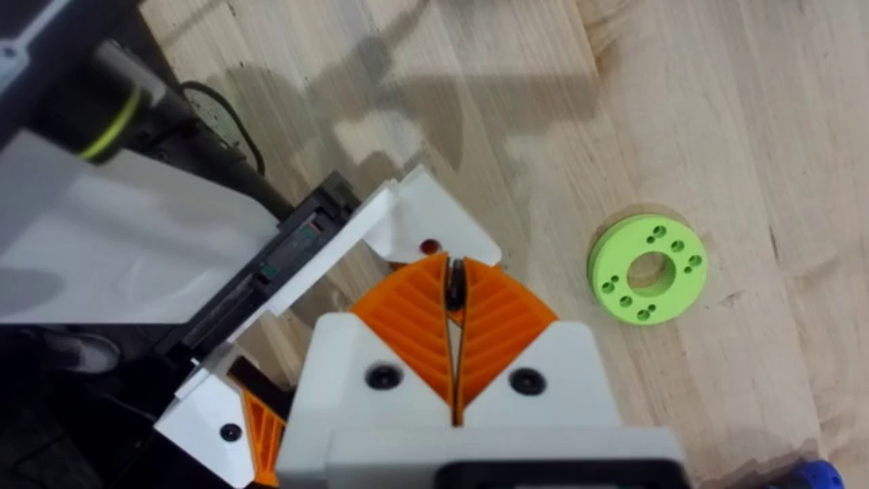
[request] Hey, how wide's the green disc at (646, 304), in centimetres?
[reply] 9.0cm
[request] Could you estimate how far the green disc at (646, 304) is from the camera, in centimetres?
[reply] 39.2cm
